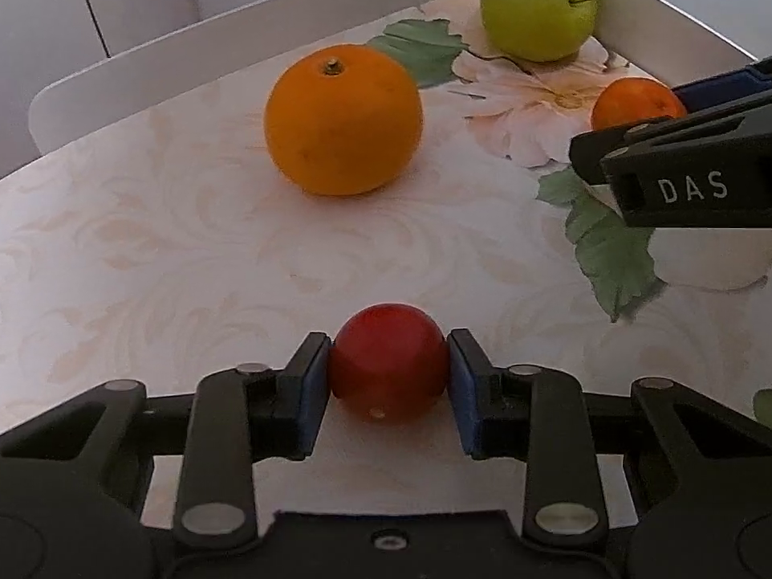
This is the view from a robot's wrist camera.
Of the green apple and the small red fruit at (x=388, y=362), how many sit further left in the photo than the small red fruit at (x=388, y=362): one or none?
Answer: none
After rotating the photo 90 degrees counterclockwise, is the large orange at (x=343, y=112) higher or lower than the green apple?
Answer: lower
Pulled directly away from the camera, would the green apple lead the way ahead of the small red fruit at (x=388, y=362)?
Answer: yes
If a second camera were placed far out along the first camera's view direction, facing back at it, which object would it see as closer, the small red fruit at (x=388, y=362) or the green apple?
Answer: the green apple
